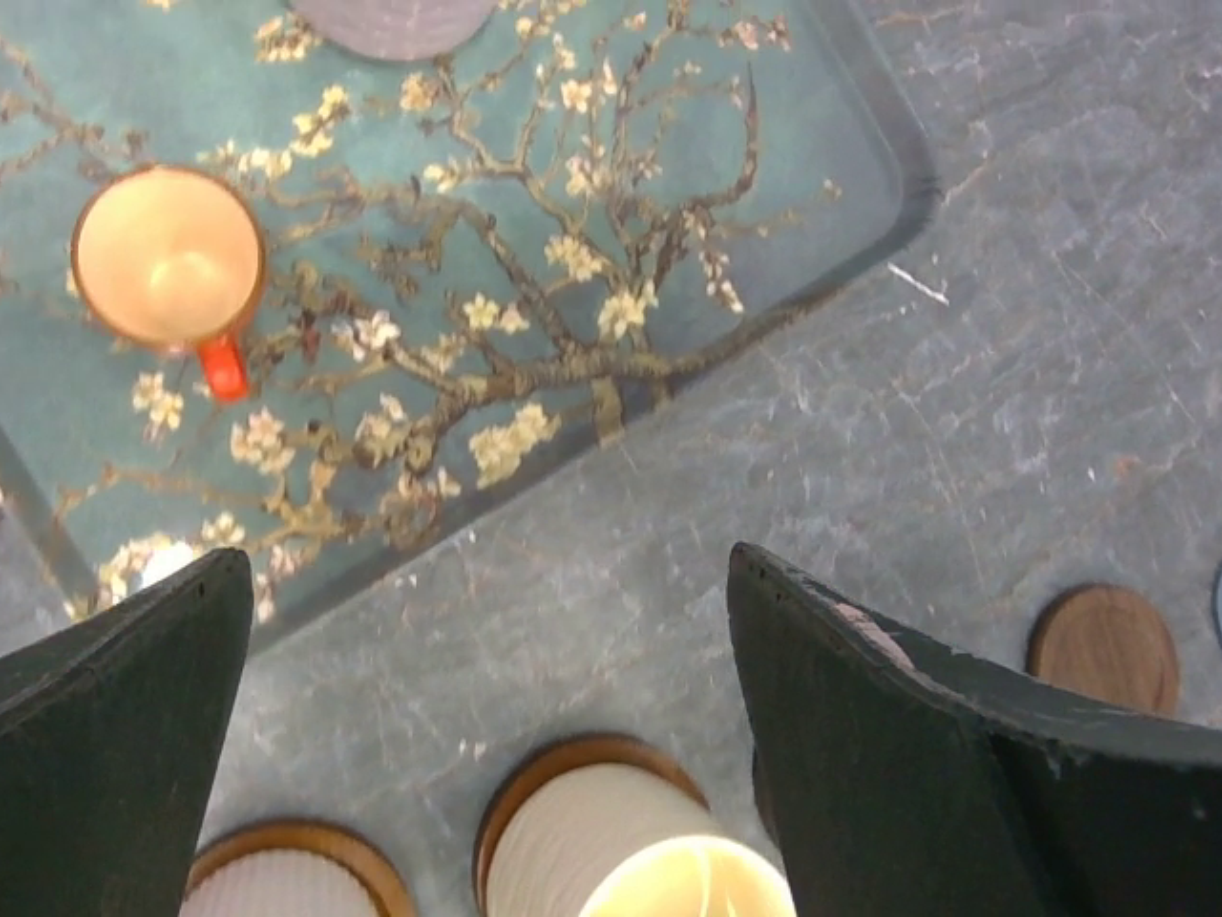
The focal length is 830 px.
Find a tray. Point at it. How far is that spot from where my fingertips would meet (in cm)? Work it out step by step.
Where the fingertips would meet: at (484, 564), depth ≈ 14.9 cm
Tray: at (558, 205), depth ≈ 37.4 cm
Ahead = object depth − fingertip depth = 37.4 − 14.9 = 22.5 cm
Right of the fingertips ≈ 3.0 cm
Down from the fingertips ≈ -13.4 cm
Distance = √(ahead² + right² + down²) = √(22.5² + 3.0² + (-13.4)²) = 26.4 cm
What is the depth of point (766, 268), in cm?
39.6
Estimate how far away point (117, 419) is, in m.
0.33
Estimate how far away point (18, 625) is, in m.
0.32
